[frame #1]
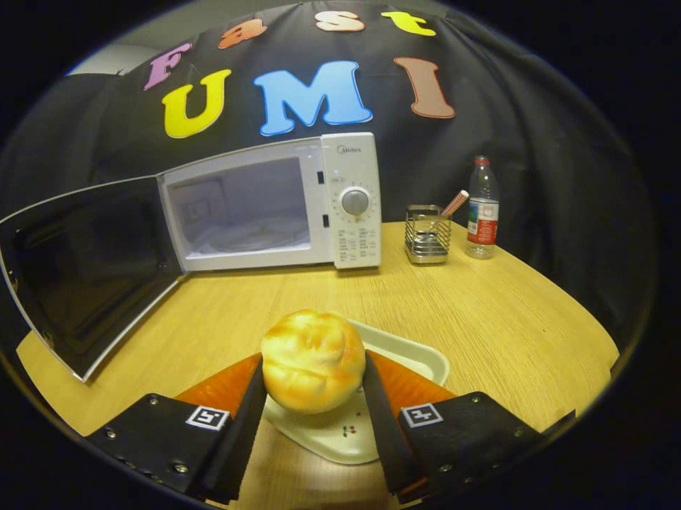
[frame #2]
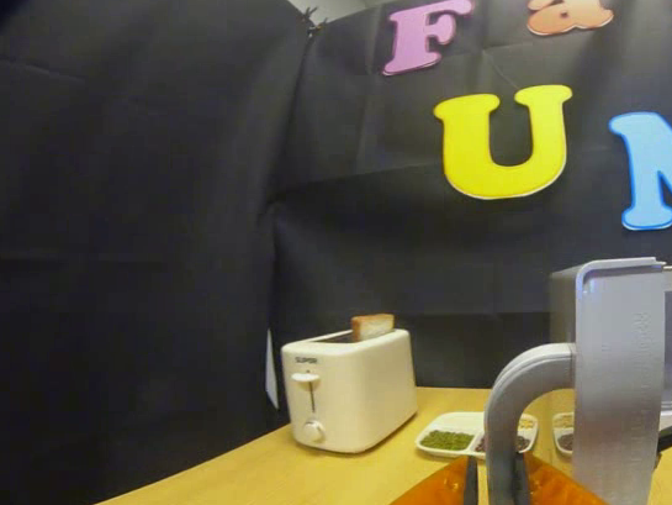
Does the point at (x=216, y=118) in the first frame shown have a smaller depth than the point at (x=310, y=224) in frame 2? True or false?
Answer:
True
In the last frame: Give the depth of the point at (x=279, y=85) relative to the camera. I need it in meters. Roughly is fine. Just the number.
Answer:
1.14
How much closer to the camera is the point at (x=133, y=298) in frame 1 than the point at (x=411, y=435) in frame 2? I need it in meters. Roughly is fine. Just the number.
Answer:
0.27
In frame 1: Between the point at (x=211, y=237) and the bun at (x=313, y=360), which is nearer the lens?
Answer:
bun at (x=313, y=360)
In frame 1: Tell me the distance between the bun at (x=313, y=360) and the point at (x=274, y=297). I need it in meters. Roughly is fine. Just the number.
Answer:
0.23
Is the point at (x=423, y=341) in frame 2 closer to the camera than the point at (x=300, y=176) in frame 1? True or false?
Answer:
False
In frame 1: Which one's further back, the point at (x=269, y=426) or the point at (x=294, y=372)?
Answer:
point at (x=269, y=426)
